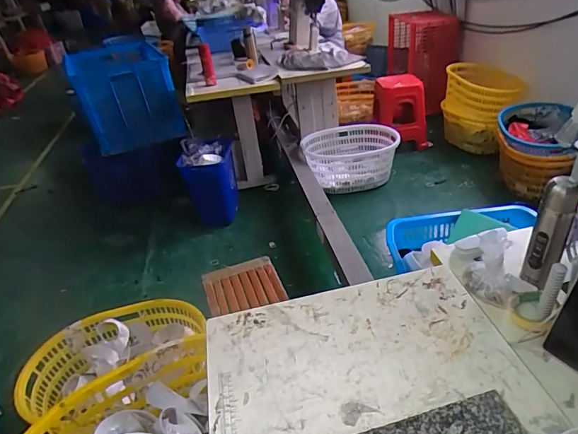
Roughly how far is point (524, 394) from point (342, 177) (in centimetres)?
208.2

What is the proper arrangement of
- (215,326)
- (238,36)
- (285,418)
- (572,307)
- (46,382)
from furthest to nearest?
(238,36) → (46,382) → (572,307) → (215,326) → (285,418)

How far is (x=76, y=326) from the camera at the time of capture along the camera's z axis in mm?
1578

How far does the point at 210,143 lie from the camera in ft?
7.933

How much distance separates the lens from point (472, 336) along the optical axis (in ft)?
2.383

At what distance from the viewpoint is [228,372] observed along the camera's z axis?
733 mm

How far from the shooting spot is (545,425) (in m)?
0.575

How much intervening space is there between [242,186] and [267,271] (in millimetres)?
1474

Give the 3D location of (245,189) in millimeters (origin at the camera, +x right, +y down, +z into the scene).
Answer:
(-284, -185, 2783)

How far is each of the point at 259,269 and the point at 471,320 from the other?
778 mm

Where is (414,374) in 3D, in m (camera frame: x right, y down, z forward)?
(0.216, 0.271, 0.675)

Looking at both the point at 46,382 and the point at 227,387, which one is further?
the point at 46,382

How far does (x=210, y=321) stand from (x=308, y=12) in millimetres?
2414

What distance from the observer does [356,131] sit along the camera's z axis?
281.3 cm

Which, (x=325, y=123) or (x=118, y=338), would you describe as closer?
(x=118, y=338)

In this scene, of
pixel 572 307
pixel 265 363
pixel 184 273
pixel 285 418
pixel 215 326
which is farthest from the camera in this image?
pixel 184 273

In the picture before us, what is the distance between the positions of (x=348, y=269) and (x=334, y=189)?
83.1 cm

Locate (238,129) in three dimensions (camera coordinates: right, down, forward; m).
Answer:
(-0.323, -0.562, 2.706)

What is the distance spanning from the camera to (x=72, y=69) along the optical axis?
7.951 feet

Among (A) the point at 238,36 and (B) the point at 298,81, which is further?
(A) the point at 238,36

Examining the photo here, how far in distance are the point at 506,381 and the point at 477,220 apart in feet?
2.603

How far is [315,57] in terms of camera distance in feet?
8.093

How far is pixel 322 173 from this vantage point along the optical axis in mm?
2628
